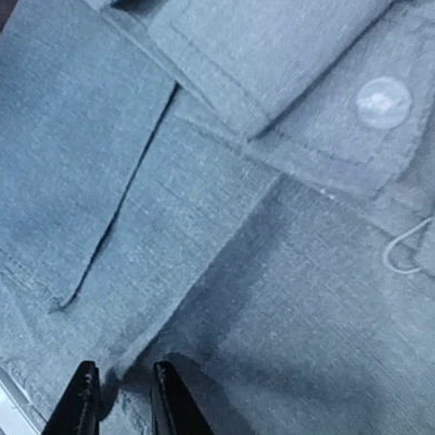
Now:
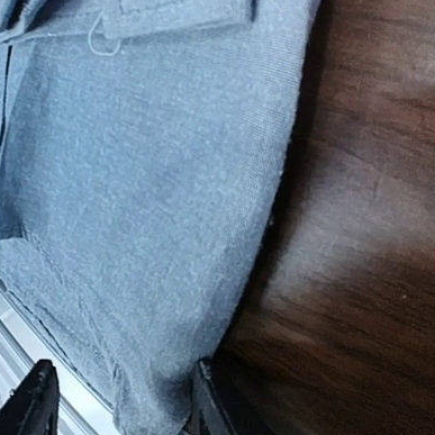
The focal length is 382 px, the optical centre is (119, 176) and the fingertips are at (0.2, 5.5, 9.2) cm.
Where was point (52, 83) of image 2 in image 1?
[270, 243]
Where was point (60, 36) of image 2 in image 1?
[320, 190]
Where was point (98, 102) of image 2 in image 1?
[344, 314]
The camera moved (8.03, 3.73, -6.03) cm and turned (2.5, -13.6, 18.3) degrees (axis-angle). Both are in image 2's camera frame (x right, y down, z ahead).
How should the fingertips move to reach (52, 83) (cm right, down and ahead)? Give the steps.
Match in image 1: (270, 243)
Lens distortion: large, but it mostly cancels out here
Corrected for the turn = (270, 243) rotated by (-2.5, 13.6, -18.3) degrees = (407, 196)
Parallax in x = 407 − 52 = 355 px
Pixels from centre = 407 − 119 = 288 px
Depth = (focal length × move right − pixels from centre × move ahead) ÷ parallax = (382 × 8.03 − 288 × (-6.03)) ÷ 355 = (3067.46 − (-1736.64)) ÷ 355 = 4804.1 ÷ 355 = 13.5 cm
Right of the camera = (x − centre x) × depth ÷ focal length = (52 − 119) × 13.5 ÷ 382 = -2.4 cm
Down from the camera = (y − centre y) × depth ÷ focal length = (83 − 176) × 13.5 ÷ 382 = -3.3 cm
From the fingertips = (right, down, depth) − fingertips = (-2.4, -3.3, 13.5) − (0.2, 5.5, 9.2) = (-2.6, -8.8, 4.3) cm
Between the fingers? no
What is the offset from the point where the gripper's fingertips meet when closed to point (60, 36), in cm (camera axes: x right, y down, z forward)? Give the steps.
Match in image 1: (320, 190)
Lens distortion: large, but it mostly cancels out here
Corrected for the turn = (320, 190) rotated by (-2.5, 13.6, -18.3) degrees = (449, 119)
Parallax in x = 449 − 60 = 389 px
Pixels from centre = 449 − 119 = 330 px
Depth = (focal length × move right − pixels from centre × move ahead) ÷ parallax = (382 × 8.03 − 330 × (-6.03)) ÷ 389 = (3067.46 − (-1989.9)) ÷ 389 = 5057.36 ÷ 389 = 13.0 cm
Right of the camera ≈ -2.1 cm
Down from the camera ≈ -5.0 cm
From the fingertips = (right, down, depth) − fingertips = (-2.1, -5.0, 13.0) − (0.2, 5.5, 9.2) = (-2.3, -10.5, 3.8) cm
Between the fingers? no
